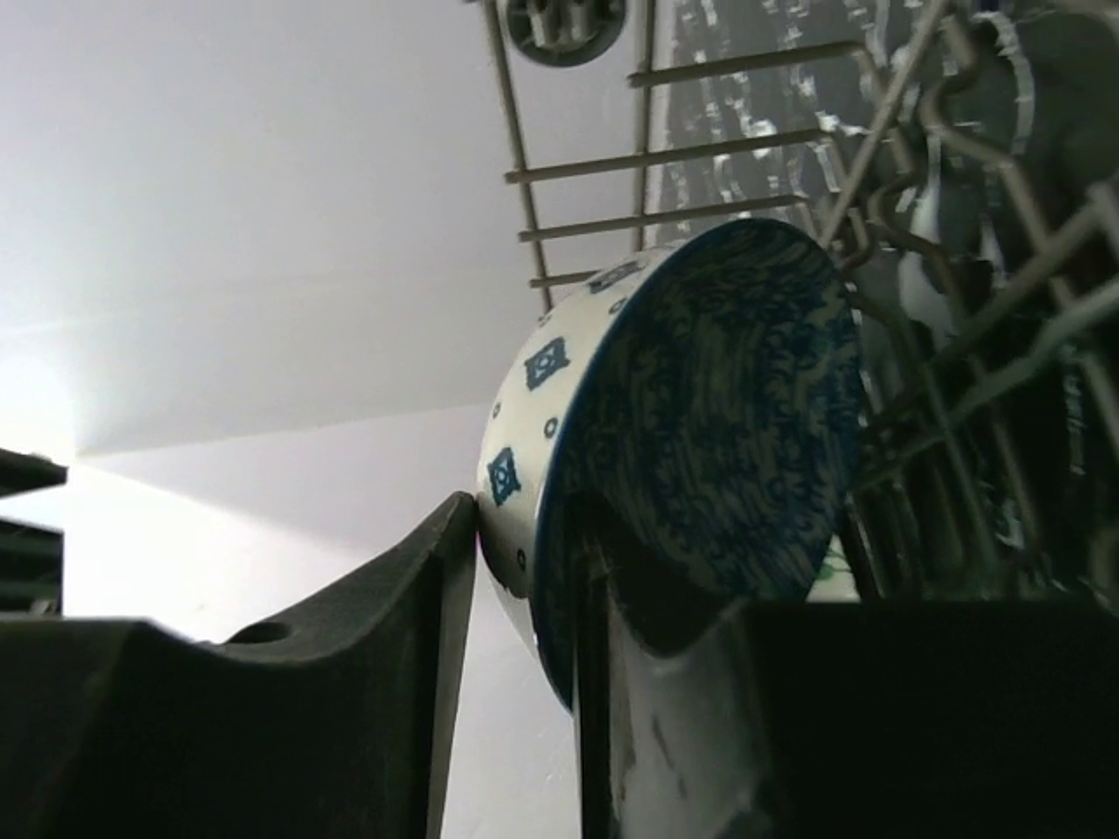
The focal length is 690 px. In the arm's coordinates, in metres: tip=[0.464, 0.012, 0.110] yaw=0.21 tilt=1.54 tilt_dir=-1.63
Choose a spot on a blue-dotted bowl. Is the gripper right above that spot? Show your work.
Blue-dotted bowl: at (686, 388)
Going straight down, the gripper lands at: (965, 458)
Offset right in the picture ~ -0.005 m
Offset up in the picture ~ -0.030 m, after correcting for the viewing angle (in raw pixels, the point is above the landing spot)
Picture right, in the arm's axes = (cos(yaw), sin(yaw)) = (cos(0.21), sin(0.21)) = (0.978, 0.208)
Picture up, in the arm's axes = (-sin(yaw), cos(yaw)) = (-0.208, 0.978)
Move = offset right * picture right + offset up * picture up = -0.005 * (0.978, 0.208) + (-0.030) * (-0.208, 0.978) = (0.001, -0.030) m
Goal = tip + move = (0.464, 0.012) + (0.001, -0.030) = (0.465, -0.018) m
Length of the move = sqrt(0.001**2 + (-0.030)**2) = 0.030 m
Lined up (within 0.02 m)? 0.030 >= 0.02, so no
